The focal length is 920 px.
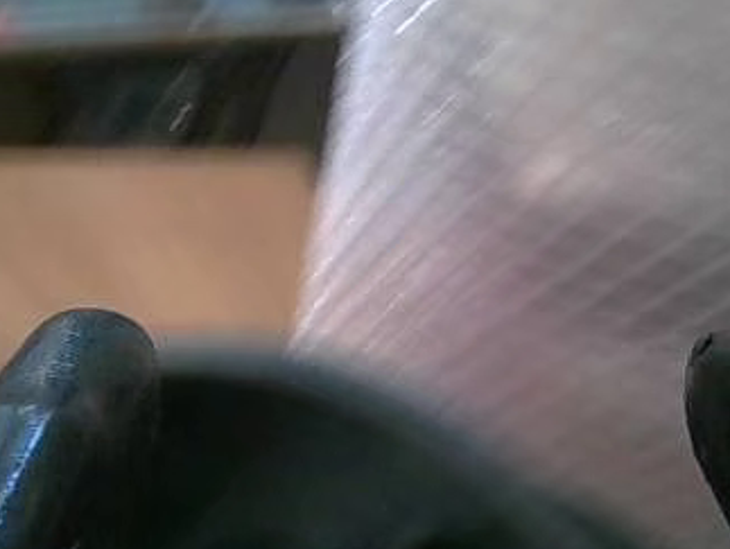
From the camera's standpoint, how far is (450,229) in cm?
23.8

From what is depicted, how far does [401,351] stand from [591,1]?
0.380ft

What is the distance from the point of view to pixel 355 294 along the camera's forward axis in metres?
0.28

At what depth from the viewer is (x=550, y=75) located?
20.4cm

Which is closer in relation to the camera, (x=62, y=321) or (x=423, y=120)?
(x=62, y=321)

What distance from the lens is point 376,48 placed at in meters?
0.25

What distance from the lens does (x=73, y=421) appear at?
0.07 m

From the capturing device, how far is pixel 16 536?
0.06 metres

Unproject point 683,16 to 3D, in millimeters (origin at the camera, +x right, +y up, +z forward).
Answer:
(64, 52, 186)

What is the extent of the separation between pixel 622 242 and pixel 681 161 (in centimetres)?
2.5

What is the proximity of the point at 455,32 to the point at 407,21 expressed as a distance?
2.0cm

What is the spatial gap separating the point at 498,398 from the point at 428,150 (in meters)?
0.07

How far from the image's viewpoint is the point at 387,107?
0.25m

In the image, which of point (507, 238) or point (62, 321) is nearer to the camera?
point (62, 321)

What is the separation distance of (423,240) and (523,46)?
0.207ft

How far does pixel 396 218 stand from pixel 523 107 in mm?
55

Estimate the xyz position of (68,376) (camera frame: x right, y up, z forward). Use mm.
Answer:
(-26, -9, 79)

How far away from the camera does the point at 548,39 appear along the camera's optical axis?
0.20 metres

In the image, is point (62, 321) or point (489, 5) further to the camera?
point (489, 5)

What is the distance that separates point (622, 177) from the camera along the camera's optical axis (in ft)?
0.68

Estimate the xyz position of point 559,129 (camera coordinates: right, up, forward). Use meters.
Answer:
(0.044, 0.033, 0.209)
